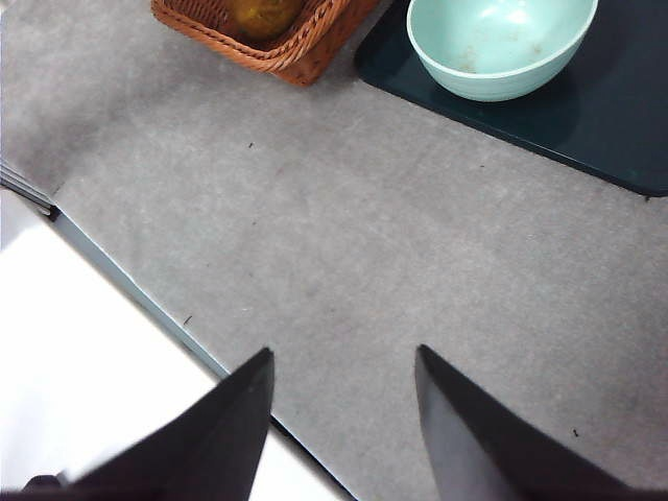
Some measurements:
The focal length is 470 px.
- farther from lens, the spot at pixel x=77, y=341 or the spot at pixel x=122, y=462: The spot at pixel x=77, y=341
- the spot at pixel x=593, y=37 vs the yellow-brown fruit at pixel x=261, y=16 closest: The spot at pixel x=593, y=37
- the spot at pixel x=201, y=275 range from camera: 14.8 inches
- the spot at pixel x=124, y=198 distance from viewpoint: 17.0 inches
